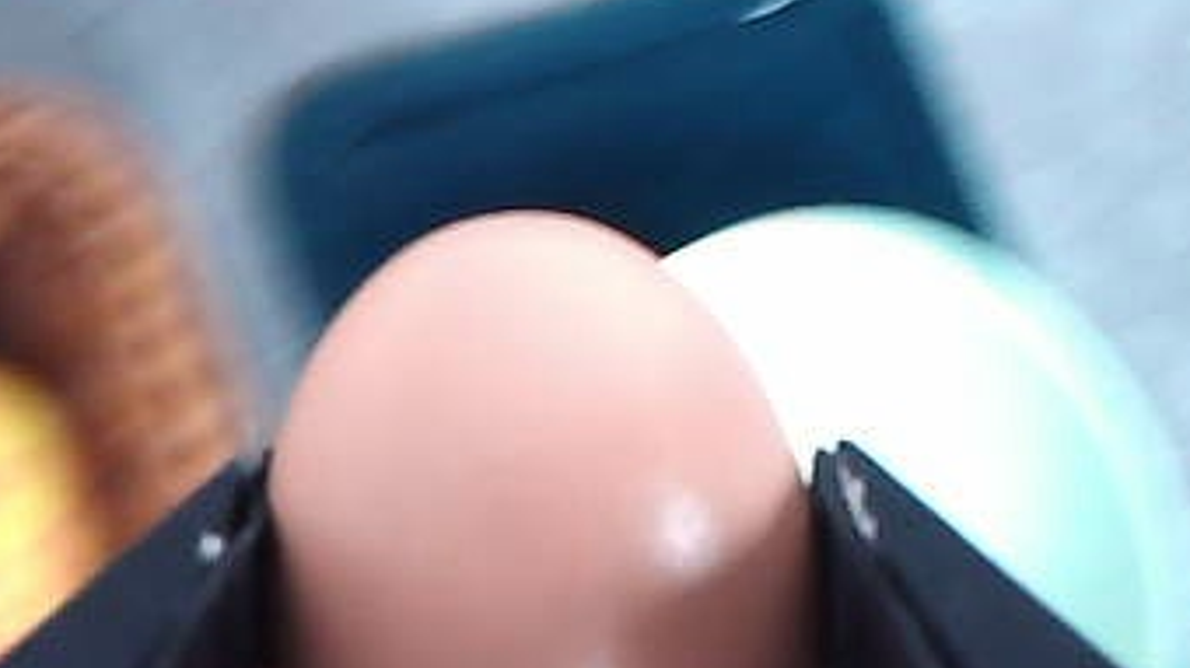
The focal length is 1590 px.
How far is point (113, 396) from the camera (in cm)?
27.4
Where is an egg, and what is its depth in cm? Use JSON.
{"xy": [540, 512], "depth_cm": 10.2}
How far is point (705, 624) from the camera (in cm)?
10.3
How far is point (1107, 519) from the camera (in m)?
0.319
